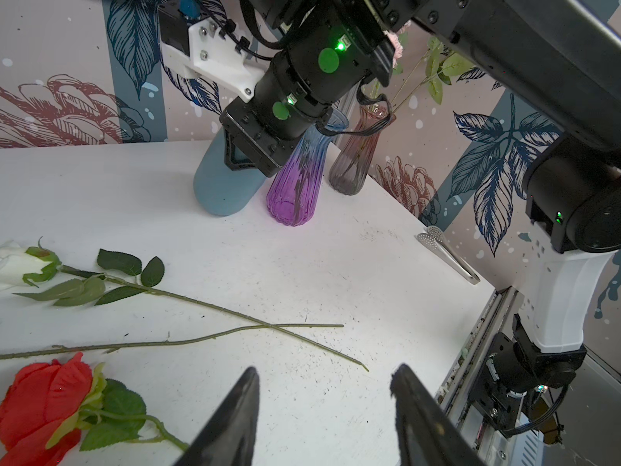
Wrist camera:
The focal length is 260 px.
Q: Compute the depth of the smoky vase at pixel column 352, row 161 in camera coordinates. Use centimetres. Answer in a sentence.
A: The smoky vase at pixel column 352, row 161 lies at roughly 67 centimetres from the camera.
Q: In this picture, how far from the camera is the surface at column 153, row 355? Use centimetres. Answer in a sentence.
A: In camera coordinates, the surface at column 153, row 355 has a depth of 33 centimetres.
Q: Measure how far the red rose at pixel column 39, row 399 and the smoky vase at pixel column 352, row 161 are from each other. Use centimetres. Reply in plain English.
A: Straight-line distance, the red rose at pixel column 39, row 399 to the smoky vase at pixel column 352, row 161: 63 centimetres.
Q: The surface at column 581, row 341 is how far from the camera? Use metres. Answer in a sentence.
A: Seen from the camera, the surface at column 581, row 341 lies at a depth of 0.34 metres.
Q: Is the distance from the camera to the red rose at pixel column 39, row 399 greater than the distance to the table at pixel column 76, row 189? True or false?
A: false
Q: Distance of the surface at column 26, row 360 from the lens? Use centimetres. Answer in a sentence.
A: From where the picture was taken, the surface at column 26, row 360 is about 29 centimetres away.
